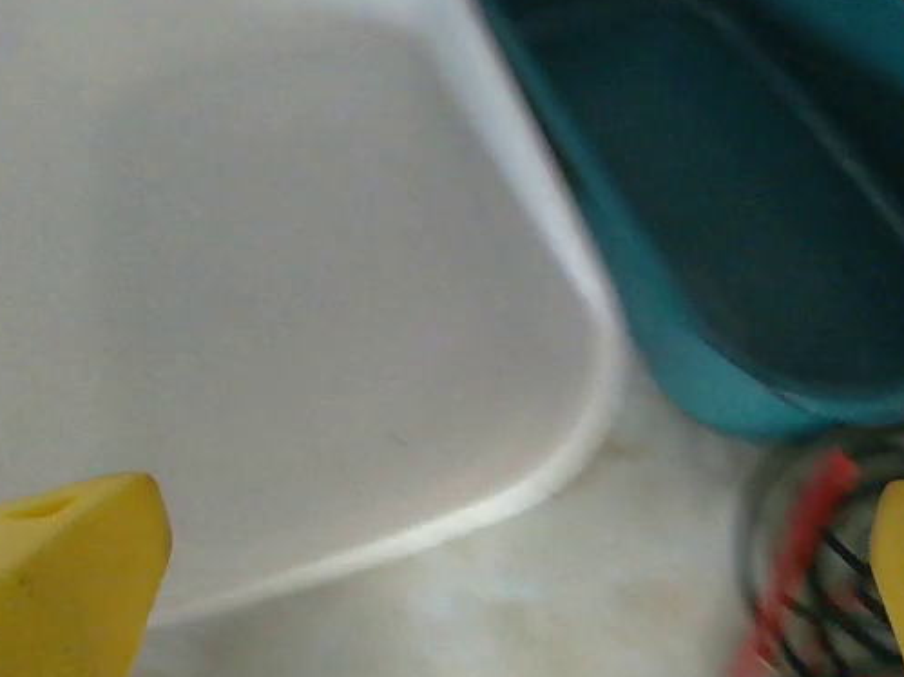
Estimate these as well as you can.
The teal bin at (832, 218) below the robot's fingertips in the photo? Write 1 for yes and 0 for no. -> 0
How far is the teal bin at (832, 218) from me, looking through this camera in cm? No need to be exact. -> 30 centimeters
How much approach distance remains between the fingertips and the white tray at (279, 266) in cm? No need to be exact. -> 16 centimeters
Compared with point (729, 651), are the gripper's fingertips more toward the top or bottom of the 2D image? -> top
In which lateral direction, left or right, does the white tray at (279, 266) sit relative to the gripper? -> left
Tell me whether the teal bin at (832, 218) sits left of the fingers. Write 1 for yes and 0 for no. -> 0
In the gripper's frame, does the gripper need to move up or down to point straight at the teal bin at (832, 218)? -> down
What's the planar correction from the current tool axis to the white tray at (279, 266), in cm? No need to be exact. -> left by 9 centimeters, down by 5 centimeters
